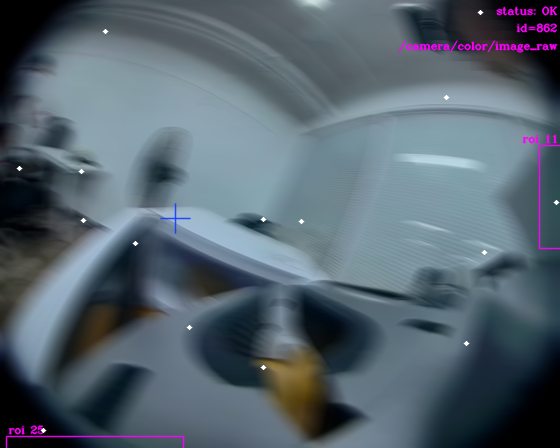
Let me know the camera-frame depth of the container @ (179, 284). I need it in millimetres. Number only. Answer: 301
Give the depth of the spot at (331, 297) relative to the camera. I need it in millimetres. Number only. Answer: 75
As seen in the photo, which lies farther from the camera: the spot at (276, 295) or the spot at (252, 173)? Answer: spot at (252, 173)
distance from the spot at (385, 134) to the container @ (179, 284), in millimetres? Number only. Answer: 1546
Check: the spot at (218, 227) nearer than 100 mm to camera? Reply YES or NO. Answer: NO
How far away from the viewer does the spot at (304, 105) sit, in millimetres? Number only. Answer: 1483
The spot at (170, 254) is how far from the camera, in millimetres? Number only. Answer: 337
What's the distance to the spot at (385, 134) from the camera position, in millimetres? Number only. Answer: 794
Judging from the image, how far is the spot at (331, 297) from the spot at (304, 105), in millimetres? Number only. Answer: 2235
